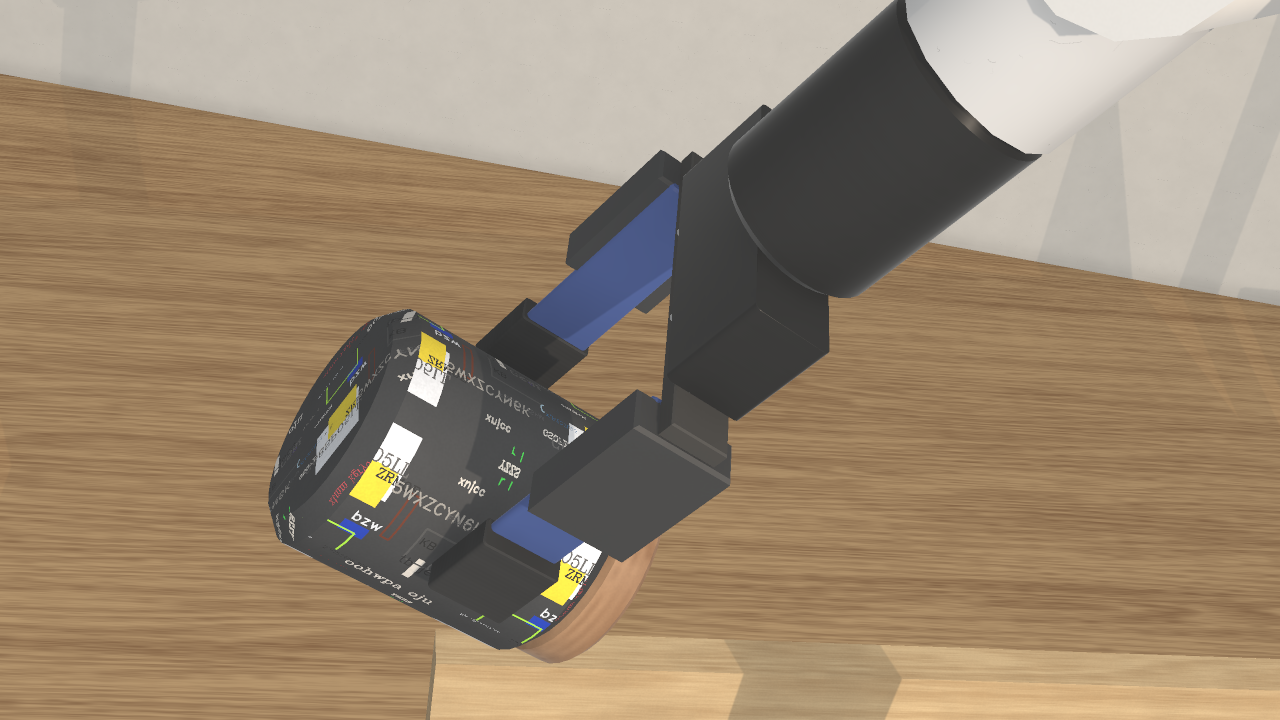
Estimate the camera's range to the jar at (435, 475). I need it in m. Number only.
0.46

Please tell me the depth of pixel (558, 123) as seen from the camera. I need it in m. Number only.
3.57

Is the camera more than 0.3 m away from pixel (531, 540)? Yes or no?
Yes.

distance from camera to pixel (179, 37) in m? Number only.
3.56

